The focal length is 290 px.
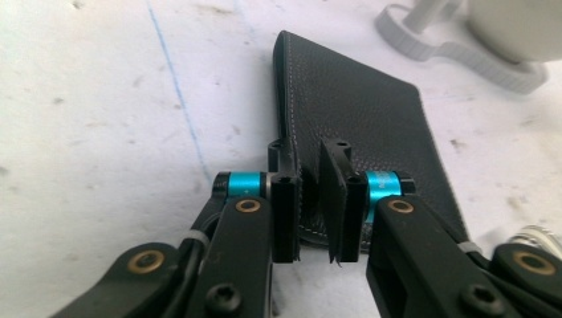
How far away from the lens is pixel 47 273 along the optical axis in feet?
0.26

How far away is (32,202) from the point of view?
88 millimetres

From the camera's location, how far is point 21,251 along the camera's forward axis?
8.0 centimetres

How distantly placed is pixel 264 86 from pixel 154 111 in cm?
5.9

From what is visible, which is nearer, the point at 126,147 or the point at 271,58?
the point at 126,147

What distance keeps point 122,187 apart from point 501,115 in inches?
11.83

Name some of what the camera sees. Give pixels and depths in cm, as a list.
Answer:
- wallet [358,107]: 15.4 cm

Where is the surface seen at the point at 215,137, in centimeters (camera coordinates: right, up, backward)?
(-2.9, 1.0, -12.6)

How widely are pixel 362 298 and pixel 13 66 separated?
0.16 metres

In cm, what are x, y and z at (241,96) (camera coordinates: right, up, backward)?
(-2.0, 3.2, -14.5)

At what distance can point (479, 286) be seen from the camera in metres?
0.05

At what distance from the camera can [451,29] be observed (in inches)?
11.22

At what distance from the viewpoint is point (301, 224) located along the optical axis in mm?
96

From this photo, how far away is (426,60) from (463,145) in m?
0.09

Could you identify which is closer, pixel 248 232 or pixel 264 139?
pixel 248 232

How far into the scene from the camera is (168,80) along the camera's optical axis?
0.436 ft

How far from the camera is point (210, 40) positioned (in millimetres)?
159

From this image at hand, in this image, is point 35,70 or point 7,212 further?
point 35,70
